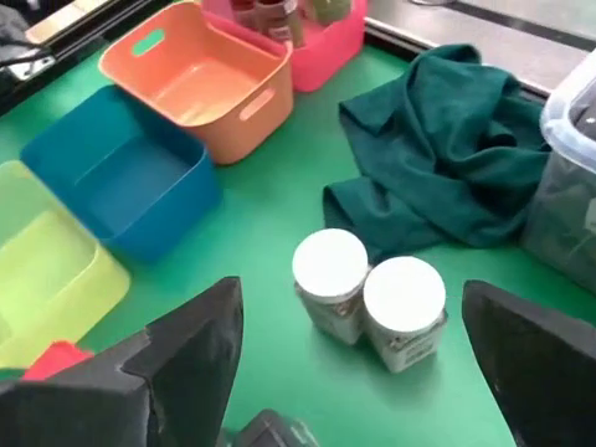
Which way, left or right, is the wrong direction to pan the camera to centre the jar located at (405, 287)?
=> left
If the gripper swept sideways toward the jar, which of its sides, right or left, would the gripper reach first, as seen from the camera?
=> left
